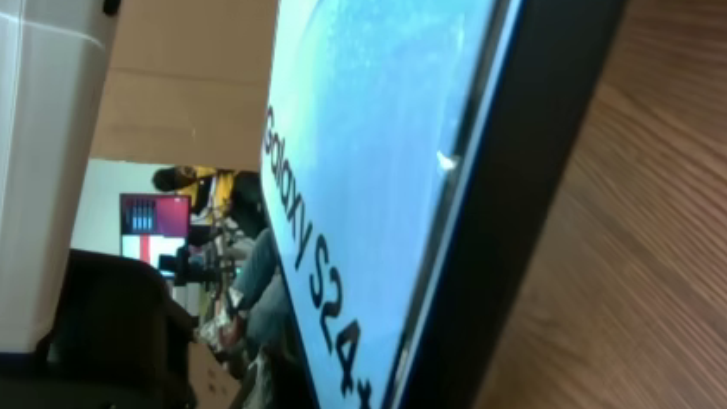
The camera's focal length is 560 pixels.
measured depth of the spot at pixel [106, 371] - 34cm
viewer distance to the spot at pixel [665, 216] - 32cm
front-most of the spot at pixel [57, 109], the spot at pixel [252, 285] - the spot at pixel [57, 109]
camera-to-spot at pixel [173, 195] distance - 338cm
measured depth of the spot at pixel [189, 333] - 42cm
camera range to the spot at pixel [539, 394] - 42cm
